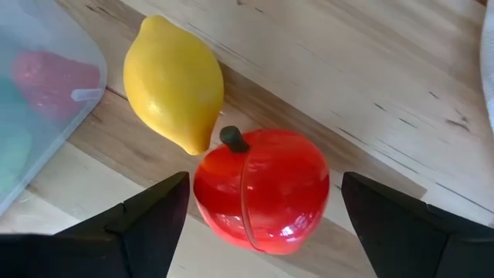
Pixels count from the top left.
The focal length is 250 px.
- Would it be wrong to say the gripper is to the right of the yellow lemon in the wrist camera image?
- no
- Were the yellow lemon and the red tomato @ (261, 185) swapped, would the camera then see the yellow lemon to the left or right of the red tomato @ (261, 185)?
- right
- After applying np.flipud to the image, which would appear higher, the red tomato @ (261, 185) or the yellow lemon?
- the red tomato
